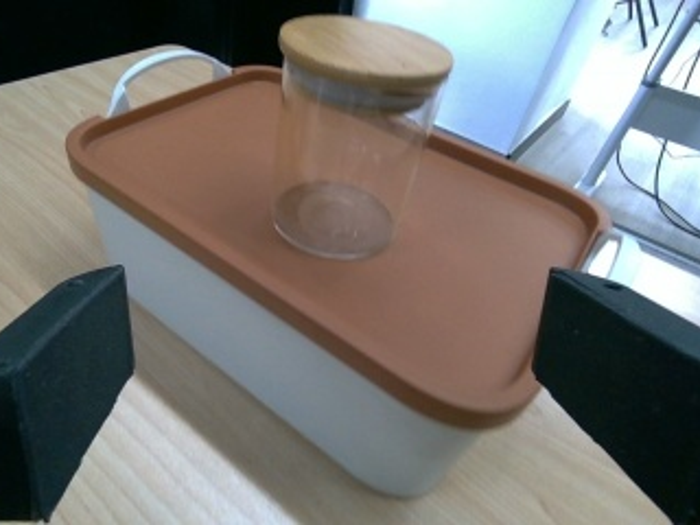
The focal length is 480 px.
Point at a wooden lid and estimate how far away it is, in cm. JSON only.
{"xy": [366, 53], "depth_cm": 17.1}
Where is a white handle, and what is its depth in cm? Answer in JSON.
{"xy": [162, 57], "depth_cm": 28.9}
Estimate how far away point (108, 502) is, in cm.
21.1
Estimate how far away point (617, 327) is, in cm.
7.7
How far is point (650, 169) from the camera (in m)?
1.887
